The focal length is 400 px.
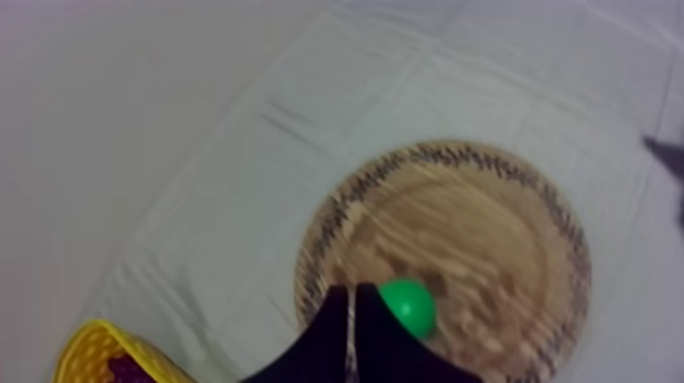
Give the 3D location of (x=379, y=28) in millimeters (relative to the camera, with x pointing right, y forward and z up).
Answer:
(58, 570, 258)

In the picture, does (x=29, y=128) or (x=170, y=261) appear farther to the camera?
(x=170, y=261)

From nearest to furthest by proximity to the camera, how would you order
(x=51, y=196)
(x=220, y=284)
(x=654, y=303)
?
(x=654, y=303) < (x=51, y=196) < (x=220, y=284)

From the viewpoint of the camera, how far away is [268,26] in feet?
1.761

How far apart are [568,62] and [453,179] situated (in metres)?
0.240

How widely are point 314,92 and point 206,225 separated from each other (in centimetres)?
24.8

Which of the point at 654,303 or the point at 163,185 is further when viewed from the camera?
the point at 163,185

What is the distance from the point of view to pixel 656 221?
13.67 inches

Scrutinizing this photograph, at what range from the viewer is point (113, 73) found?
15.62 inches

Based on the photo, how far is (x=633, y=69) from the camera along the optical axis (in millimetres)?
413

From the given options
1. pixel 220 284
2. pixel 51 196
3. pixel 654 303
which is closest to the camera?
pixel 654 303

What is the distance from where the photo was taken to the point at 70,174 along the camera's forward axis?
406mm

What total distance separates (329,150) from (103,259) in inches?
14.42

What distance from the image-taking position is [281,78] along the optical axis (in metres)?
0.590

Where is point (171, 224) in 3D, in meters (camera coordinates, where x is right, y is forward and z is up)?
(-0.258, 0.557, -0.045)

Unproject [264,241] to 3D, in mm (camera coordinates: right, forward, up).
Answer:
(-102, 510, -62)

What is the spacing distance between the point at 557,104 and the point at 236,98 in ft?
1.463

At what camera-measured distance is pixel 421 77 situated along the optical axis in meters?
0.513

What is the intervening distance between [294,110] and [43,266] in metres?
0.427

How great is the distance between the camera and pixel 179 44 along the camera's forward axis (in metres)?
0.448

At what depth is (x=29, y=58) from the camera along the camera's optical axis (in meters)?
0.301

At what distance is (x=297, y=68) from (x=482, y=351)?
18.67 inches
